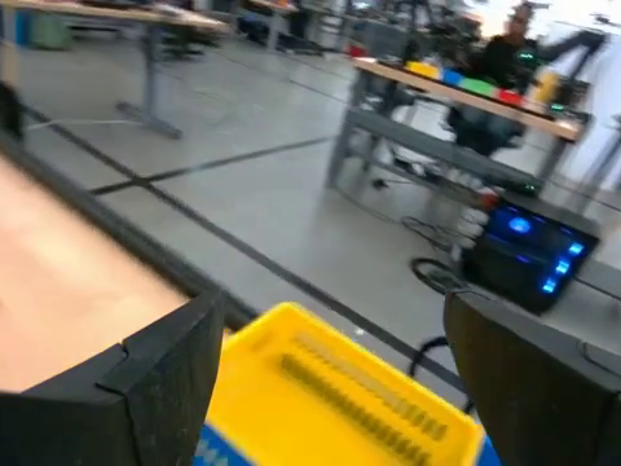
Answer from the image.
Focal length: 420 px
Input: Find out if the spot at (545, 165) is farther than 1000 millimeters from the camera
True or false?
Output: true
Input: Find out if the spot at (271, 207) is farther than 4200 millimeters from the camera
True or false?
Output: false
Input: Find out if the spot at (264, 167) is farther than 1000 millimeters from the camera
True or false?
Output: true
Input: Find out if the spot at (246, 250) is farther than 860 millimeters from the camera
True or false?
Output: true
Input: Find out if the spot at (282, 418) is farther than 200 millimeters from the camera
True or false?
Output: true
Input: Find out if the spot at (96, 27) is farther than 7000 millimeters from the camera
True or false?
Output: false
